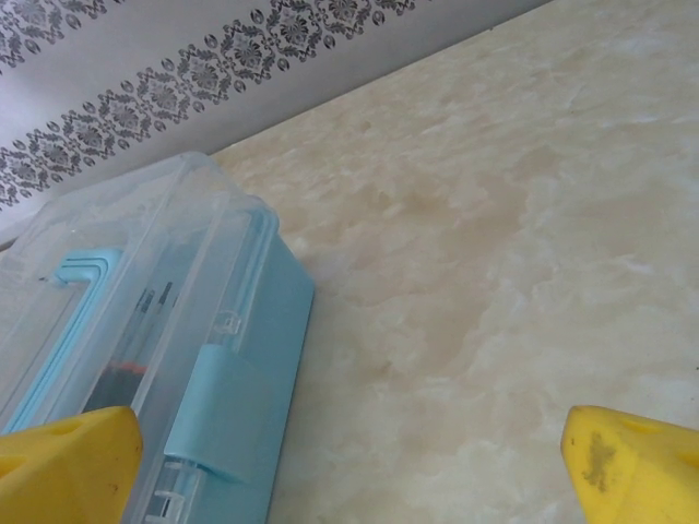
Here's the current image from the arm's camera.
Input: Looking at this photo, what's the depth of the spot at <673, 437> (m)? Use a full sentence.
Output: The estimated depth of the spot at <673, 437> from the camera is 0.074m.
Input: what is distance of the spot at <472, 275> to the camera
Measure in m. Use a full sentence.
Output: Looking through the camera, the spot at <472, 275> is about 0.262m away.
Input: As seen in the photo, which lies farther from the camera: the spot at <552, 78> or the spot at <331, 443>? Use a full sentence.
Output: Of the spot at <552, 78> and the spot at <331, 443>, the more remote from the camera is the spot at <552, 78>.
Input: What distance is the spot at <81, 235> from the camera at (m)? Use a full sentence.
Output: The camera is separated from the spot at <81, 235> by 0.229m.
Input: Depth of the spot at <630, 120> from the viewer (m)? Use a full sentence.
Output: Looking through the camera, the spot at <630, 120> is about 0.286m away.
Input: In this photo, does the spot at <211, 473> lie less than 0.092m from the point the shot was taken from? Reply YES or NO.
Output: NO
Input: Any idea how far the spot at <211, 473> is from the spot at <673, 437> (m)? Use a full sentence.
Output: Between the spot at <211, 473> and the spot at <673, 437>, the distance is 0.163m.
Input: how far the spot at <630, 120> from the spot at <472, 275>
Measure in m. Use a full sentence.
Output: The 3D distance between the spot at <630, 120> and the spot at <472, 275> comes to 0.156m.
